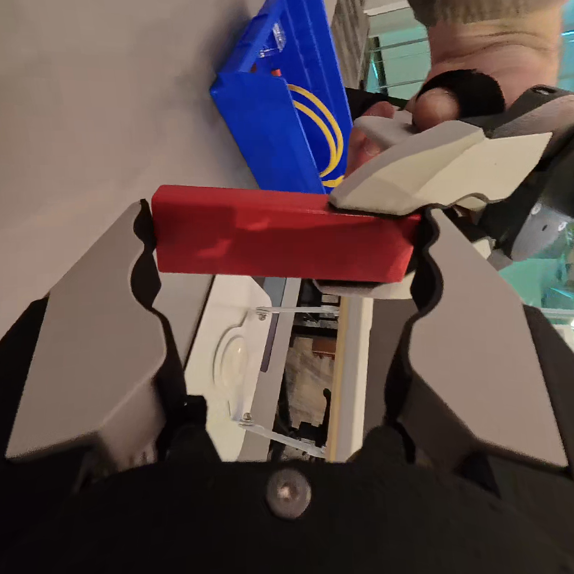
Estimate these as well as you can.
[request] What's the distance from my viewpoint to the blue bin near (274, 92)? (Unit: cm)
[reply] 37.4 centimeters
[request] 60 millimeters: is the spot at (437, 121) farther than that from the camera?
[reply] Yes
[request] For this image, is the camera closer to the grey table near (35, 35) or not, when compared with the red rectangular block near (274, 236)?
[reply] No
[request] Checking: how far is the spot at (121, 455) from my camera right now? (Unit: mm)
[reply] 69 millimeters
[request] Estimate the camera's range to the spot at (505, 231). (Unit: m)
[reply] 0.173 meters
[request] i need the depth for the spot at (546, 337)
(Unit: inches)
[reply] 3.2 inches
